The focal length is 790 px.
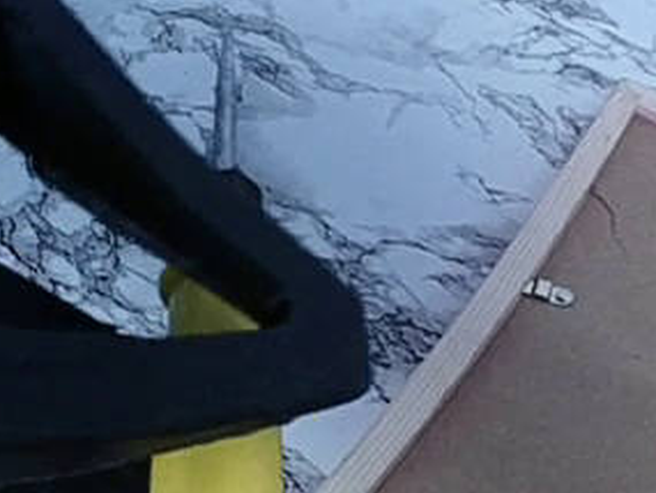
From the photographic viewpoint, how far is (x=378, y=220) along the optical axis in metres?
0.341

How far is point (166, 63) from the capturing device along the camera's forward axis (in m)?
0.409

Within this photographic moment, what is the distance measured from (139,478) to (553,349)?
8.14 inches

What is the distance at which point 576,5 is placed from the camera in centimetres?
42.6

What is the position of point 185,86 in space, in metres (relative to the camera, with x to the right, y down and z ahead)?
(-0.073, -0.082, 0.397)

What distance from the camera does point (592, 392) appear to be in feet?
0.907

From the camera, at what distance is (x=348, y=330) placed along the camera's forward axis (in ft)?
0.322

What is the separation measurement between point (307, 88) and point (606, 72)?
157mm

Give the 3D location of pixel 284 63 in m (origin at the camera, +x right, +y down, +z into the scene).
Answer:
(-0.022, -0.095, 0.404)

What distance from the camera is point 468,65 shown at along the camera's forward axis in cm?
39.9

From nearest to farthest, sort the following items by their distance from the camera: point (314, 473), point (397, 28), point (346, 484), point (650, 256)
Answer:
point (346, 484), point (314, 473), point (650, 256), point (397, 28)

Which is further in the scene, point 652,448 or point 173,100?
point 173,100

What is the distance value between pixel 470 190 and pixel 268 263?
26.8cm

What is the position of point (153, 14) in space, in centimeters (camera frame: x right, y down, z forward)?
(-9.9, -13.3, 43.6)

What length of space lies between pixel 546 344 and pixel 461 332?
1.33 inches

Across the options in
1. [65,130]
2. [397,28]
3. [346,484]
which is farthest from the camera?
[397,28]

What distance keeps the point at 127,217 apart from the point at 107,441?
3.3cm

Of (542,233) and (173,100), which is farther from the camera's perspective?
(173,100)

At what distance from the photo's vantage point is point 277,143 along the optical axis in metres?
0.370

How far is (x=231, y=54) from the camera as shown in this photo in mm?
412

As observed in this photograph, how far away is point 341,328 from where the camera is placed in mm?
97

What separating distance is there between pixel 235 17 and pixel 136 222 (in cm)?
36.3

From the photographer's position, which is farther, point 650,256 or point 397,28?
point 397,28
